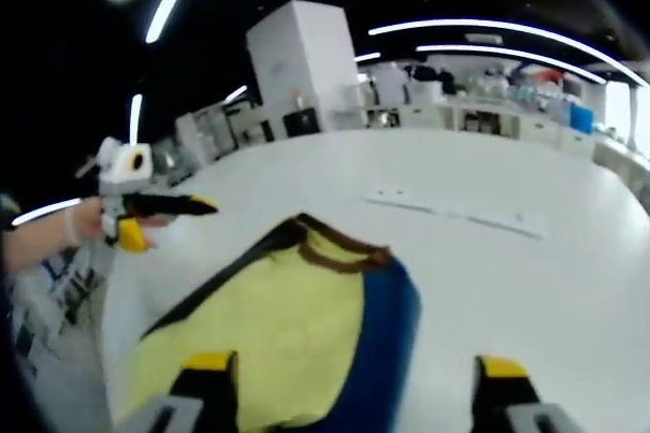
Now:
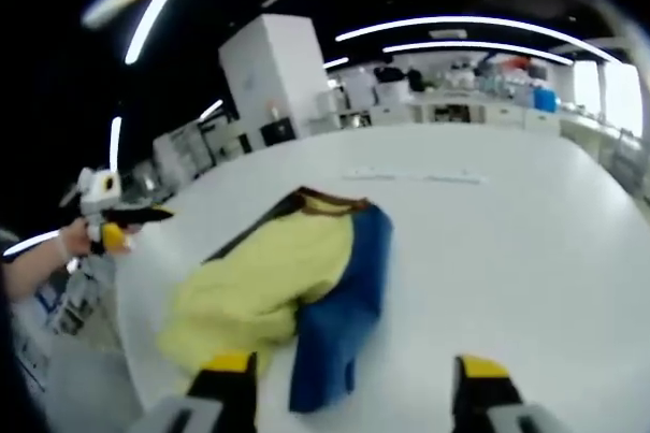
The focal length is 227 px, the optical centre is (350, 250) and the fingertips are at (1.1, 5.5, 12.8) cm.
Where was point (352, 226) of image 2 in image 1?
[364, 291]
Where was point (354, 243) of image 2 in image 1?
[364, 317]
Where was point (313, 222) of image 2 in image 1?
[312, 275]
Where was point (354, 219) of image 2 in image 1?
[366, 281]
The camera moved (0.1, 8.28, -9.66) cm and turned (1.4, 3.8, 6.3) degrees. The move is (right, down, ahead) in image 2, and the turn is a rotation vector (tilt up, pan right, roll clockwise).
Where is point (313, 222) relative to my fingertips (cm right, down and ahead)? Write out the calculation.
In image 1: (312, 275)
Lens distortion: small
With the camera's turn undone = (312, 275) rotated by (-1.4, -3.8, -6.3) degrees = (300, 286)
Parallax in y = 286 - 222 = 64 px
Pixels from centre = 286 - 250 = 36 px
Depth = (focal length * move down - pixels from centre * move ahead) / parallax = (227 * 8.28 - 36 * (-9.66)) / 64 = (1879.56 - (-347.76)) / 64 = 2227.32 / 64 = 34.8 cm
Right of the camera = (x - centre x) * depth / focal length = (313 - 350) * 34.8 / 227 = -5.7 cm
Down from the camera = (y - centre y) * depth / focal length = (222 - 250) * 34.8 / 227 = -4.3 cm
From the fingertips = (right, down, depth) - fingertips = (-5.7, -4.3, 34.8) - (1.1, 5.5, 12.8) = (-6.8, -9.8, 22.0) cm
Between the fingers? no
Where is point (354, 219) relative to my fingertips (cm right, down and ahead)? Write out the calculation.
In image 1: (366, 281)
Lens distortion: small
With the camera's turn undone = (366, 281) rotated by (-1.4, -3.8, -6.3) degrees = (355, 285)
Parallax in y = 285 - 219 = 66 px
Pixels from centre = 285 - 250 = 35 px
Depth = (focal length * move down - pixels from centre * move ahead) / parallax = (227 * 8.28 - 35 * (-9.66)) / 66 = (1879.56 - (-338.1)) / 66 = 2217.66 / 66 = 33.6 cm
Right of the camera = (x - centre x) * depth / focal length = (354 - 350) * 33.6 / 227 = 0.6 cm
Down from the camera = (y - centre y) * depth / focal length = (219 - 250) * 33.6 / 227 = -4.6 cm
From the fingertips = (right, down, depth) - fingertips = (0.6, -4.6, 33.6) - (1.1, 5.5, 12.8) = (-0.5, -10.1, 20.8) cm
Between the fingers? no
